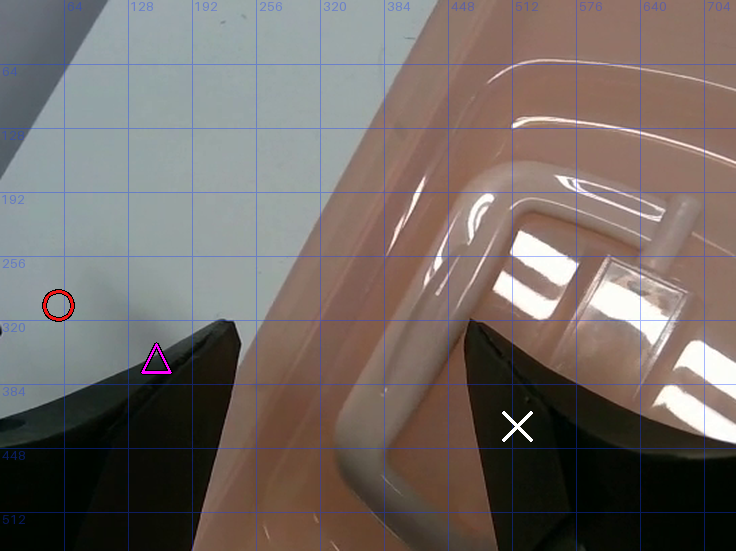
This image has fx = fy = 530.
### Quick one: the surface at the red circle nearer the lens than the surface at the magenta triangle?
no

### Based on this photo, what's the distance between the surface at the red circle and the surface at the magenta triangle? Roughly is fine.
45cm

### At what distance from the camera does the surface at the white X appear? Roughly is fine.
10cm

